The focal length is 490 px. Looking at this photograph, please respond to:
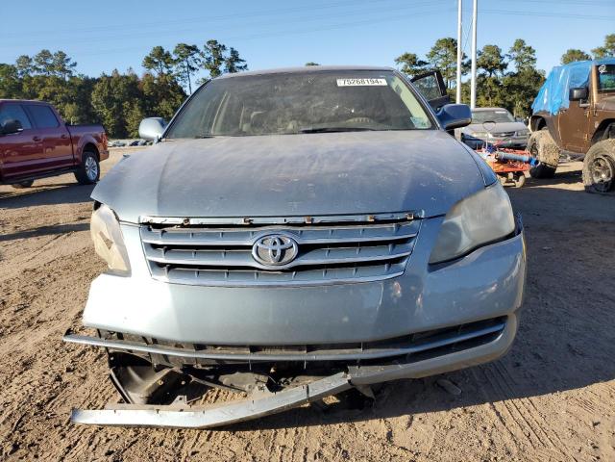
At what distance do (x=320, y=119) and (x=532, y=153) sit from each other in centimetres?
884

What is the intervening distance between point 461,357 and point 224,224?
40.8 inches

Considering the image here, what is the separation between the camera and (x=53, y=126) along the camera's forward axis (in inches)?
420

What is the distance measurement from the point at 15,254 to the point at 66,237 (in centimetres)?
79

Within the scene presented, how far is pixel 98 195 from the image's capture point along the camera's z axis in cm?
222

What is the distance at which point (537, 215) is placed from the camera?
22.0 ft

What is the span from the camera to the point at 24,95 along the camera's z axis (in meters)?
61.5

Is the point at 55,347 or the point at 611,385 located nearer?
the point at 611,385

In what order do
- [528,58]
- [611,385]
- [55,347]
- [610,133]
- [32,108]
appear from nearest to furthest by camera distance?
[611,385]
[55,347]
[610,133]
[32,108]
[528,58]

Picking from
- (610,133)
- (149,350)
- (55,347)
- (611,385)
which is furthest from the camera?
(610,133)

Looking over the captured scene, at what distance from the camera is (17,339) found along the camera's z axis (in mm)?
3199

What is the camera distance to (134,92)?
192 feet

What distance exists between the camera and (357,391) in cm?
209

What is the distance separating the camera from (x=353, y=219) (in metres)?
1.83

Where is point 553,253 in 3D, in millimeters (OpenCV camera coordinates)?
(2393, 220, 4758)

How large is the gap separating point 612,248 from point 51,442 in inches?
197

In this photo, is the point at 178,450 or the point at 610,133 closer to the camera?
the point at 178,450

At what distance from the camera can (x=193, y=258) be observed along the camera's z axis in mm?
1851

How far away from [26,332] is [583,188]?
901 centimetres

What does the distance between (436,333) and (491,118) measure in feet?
45.7

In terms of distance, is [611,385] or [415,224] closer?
[415,224]

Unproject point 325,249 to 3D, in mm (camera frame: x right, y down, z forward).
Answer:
(66, 70, 1812)

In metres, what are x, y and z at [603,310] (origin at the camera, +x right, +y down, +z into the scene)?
(2.02, 0.54, 3.32)
